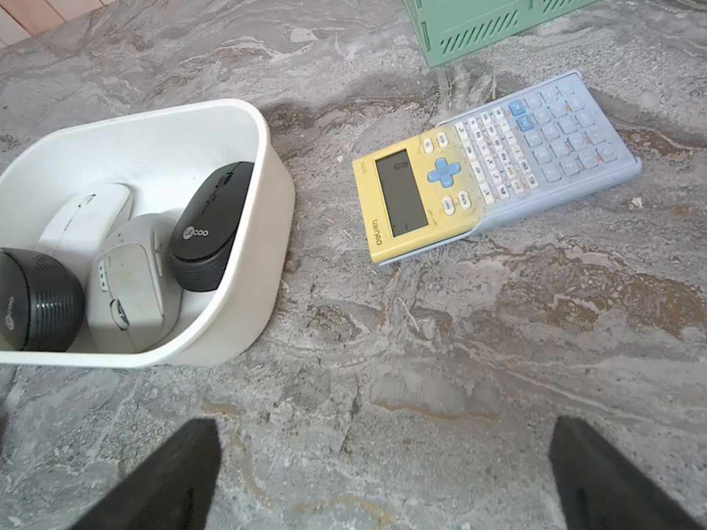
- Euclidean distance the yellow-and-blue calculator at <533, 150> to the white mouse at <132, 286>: 10.7 in
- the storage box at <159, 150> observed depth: 12.4 in
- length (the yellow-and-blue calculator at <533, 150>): 6.4 in
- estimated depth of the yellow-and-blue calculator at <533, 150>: 9.6 in
